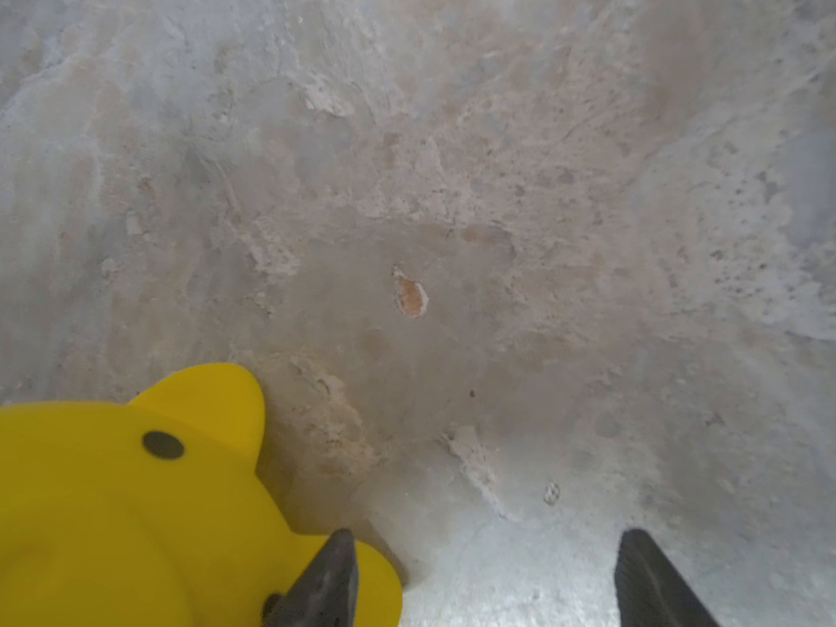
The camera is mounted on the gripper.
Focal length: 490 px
**What's the remaining forward stroke to the eye at pixel (161,444)?**
1.7 centimetres

**Where is the yellow pig at pixel (35,527) left-right relative to the gripper fingers, and how far?**
left: 7.8 centimetres

**What direction, left or right, puts the gripper in line with the eye at pixel (161,444)?**
left

**Say whether I should move up or down, in my camera's view, to point at the yellow pig at pixel (35,527).**
up

